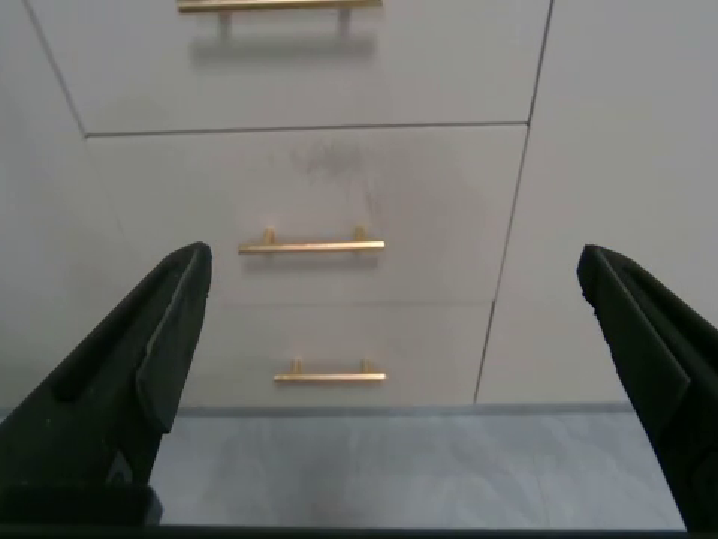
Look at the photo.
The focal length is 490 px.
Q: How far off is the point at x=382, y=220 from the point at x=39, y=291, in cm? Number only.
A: 41.1
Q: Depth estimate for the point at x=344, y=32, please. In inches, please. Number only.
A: 14.8
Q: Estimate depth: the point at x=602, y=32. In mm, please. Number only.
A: 373
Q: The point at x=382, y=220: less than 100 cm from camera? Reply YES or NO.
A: YES.
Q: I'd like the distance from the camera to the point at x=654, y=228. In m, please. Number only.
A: 0.506
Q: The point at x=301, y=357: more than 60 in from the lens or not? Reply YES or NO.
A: NO.
